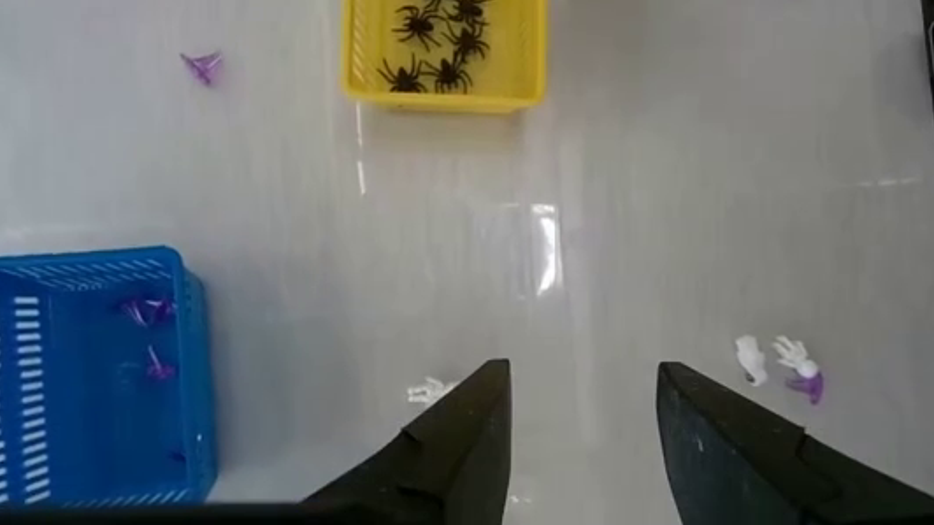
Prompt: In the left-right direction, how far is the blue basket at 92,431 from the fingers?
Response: About 10.8 in to the left.

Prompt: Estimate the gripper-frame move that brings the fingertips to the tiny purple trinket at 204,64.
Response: It's 8.6 in to the left, 2.6 in up and 11.1 in forward.

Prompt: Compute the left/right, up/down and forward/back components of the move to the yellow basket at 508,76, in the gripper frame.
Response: Measured from the fingertips in gripper coordinates, the yellow basket at 508,76 lies 1.1 in to the left, 2.3 in up and 11.8 in forward.

